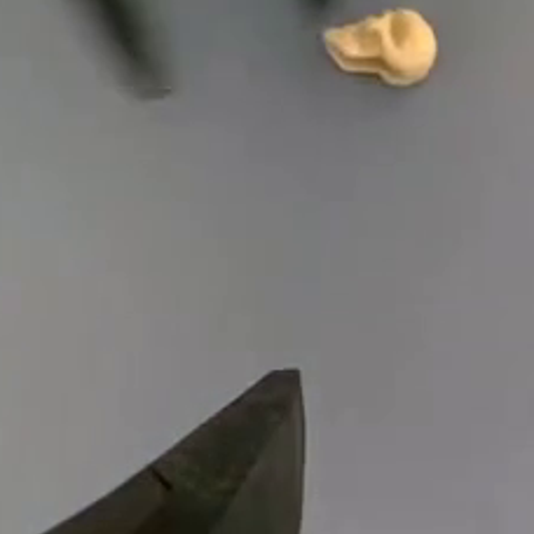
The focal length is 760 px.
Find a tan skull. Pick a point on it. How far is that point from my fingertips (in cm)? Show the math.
Where the fingertips would meet: pixel (427, 417), depth ≈ 10.9 cm
Tan skull: pixel (382, 48), depth ≈ 16.9 cm
Forward = object depth - fingertip depth = 16.9 - 10.9 = 6.0 cm
Right of the fingertips ≈ -0.4 cm
Down from the fingertips ≈ -7.2 cm
Total distance = √(forward² + right² + down²) = √(6.0² + (-0.4)² + (-7.2)²) = 9.4 cm
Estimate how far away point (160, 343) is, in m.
0.17
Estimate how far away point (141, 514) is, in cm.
6.5
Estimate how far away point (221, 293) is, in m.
0.18
